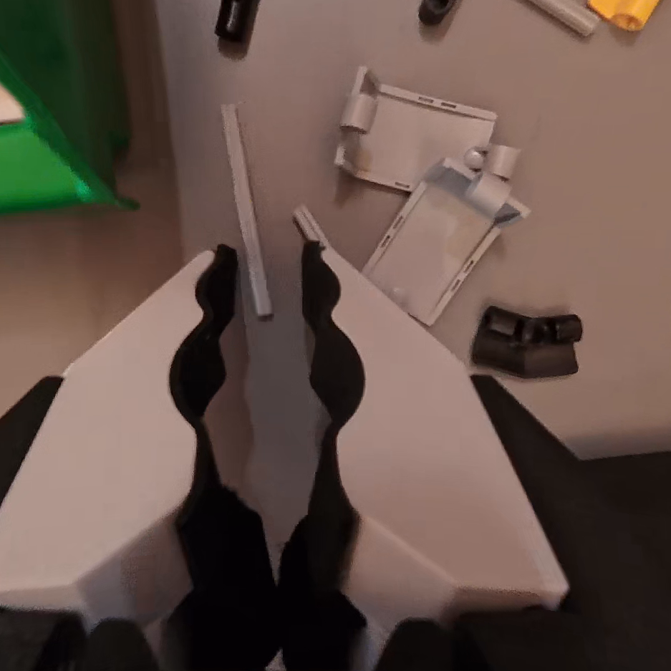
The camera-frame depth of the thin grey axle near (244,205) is 151 millimetres.
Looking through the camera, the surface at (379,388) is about 95 millimetres away.
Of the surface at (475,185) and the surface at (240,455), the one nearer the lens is the surface at (475,185).
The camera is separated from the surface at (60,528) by 68 millimetres.
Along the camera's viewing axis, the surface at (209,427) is 162 millimetres out.
